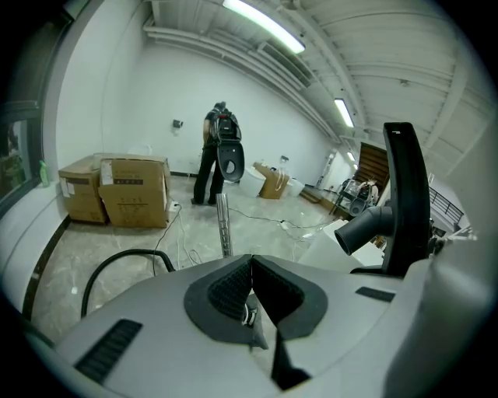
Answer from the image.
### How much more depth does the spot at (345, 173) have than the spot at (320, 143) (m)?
1.5 metres.

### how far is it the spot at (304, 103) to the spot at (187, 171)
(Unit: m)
3.2 metres.

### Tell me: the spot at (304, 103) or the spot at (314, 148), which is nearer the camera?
The spot at (304, 103).

